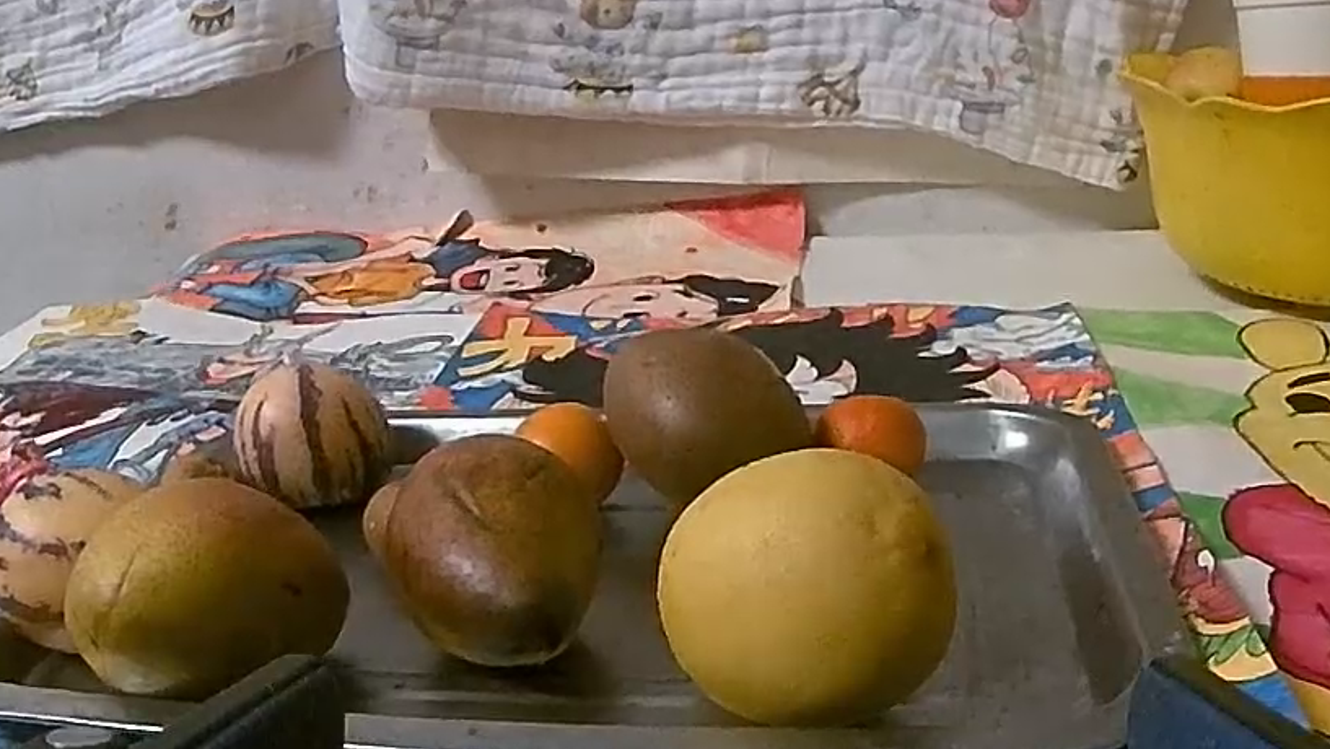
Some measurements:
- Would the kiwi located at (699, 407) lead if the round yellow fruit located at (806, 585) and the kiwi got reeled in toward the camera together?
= no
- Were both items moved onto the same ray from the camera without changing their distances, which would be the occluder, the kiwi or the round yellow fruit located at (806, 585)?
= the round yellow fruit
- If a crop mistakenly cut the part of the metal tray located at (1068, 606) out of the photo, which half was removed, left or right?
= right
